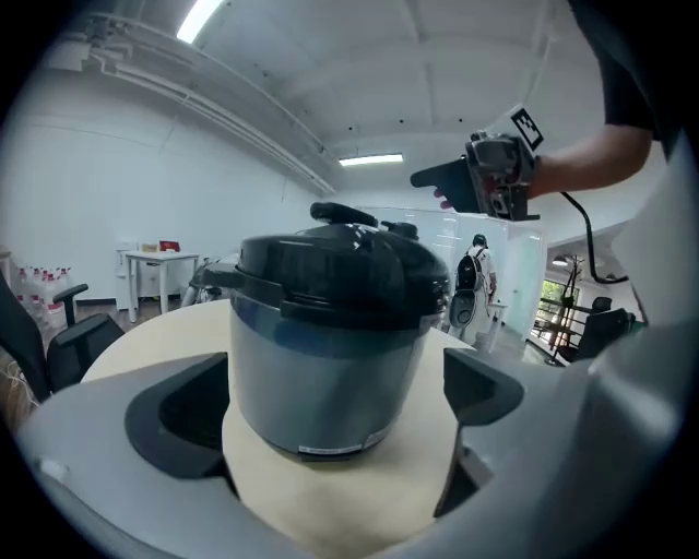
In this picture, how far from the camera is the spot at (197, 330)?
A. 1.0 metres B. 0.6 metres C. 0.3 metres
C. 0.3 metres

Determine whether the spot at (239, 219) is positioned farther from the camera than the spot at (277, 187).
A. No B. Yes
A. No

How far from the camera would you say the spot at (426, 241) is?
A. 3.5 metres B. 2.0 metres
A. 3.5 metres

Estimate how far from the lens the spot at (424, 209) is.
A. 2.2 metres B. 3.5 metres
B. 3.5 metres

